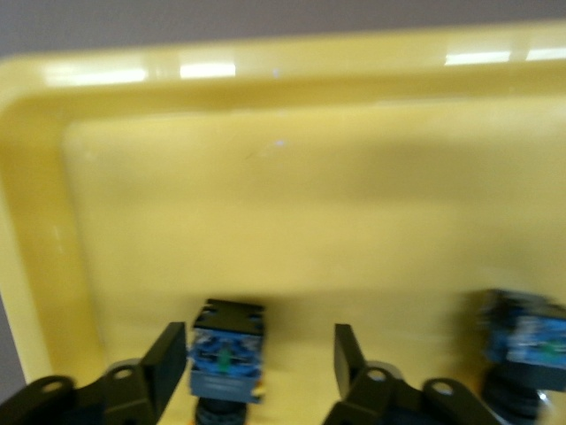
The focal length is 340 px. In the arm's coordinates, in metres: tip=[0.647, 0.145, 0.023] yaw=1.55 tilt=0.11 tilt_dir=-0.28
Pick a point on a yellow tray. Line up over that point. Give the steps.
Yellow tray: at (310, 221)
Going straight down, the gripper lands at: (262, 338)
Gap right in the picture ≈ 0.023 m
Gap up in the picture ≈ 0.051 m
Picture right, in the arm's axes = (cos(yaw), sin(yaw)) = (cos(1.55), sin(1.55)) = (0.021, 1.000)
Picture up, in the arm's axes = (-sin(yaw), cos(yaw)) = (-1.000, 0.021)
Move = gap right × picture right + gap up × picture up = 0.023 × (0.021, 1.000) + 0.051 × (-1.000, 0.021) = (-0.051, 0.024) m
New position = tip + move = (0.647, 0.145) + (-0.051, 0.024) = (0.596, 0.169) m
Length of the move = √((-0.051)² + 0.024²) = 0.056 m
Already lined up (within 0.02 m)? 0.056 ≥ 0.02, so no
